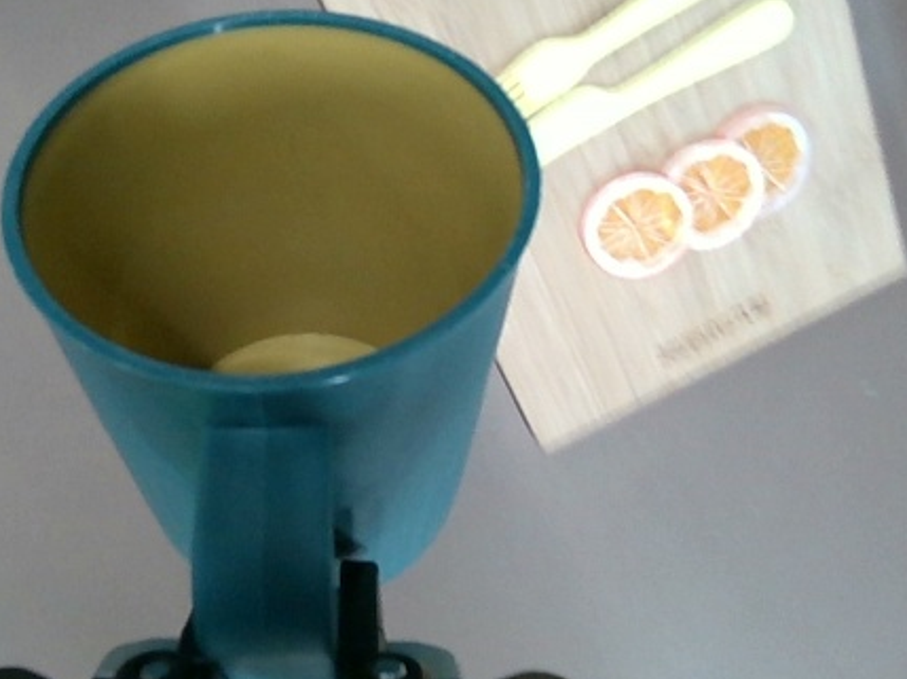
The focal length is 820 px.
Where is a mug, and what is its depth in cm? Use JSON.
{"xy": [267, 216], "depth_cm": 17.6}
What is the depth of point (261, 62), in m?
0.15
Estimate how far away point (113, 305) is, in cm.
16.3
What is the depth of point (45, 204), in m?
0.14
